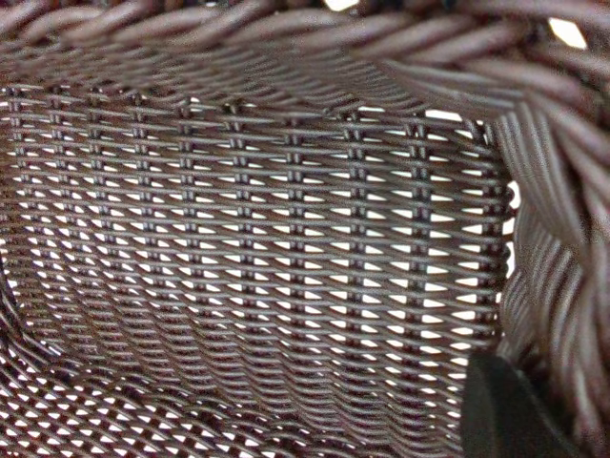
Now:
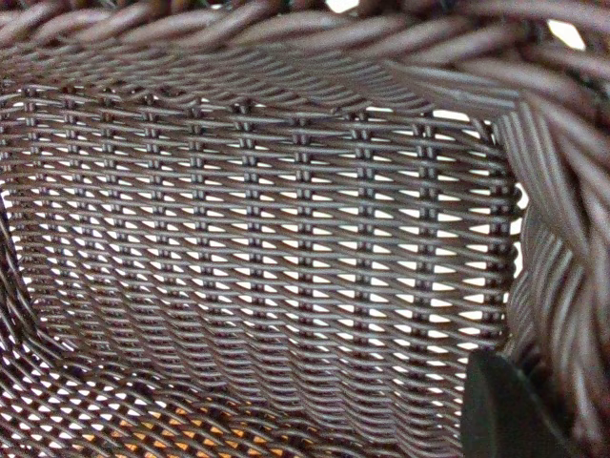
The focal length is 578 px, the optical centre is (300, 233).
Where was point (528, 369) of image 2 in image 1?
on the gripper
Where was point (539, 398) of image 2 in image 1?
on the gripper
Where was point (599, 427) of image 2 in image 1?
on the gripper
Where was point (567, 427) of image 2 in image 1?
on the gripper
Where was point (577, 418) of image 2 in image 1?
on the gripper
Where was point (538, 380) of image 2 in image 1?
on the gripper
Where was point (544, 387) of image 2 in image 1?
on the gripper
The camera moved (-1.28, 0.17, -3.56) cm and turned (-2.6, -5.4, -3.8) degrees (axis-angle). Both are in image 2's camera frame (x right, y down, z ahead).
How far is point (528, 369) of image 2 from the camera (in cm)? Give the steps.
Match in image 1: it moves with the camera, so can't triangulate
Depth by eye ≈ 11.4 cm
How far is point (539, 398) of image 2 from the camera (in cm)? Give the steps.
Match in image 1: it moves with the camera, so can't triangulate
Depth by eye ≈ 10.4 cm
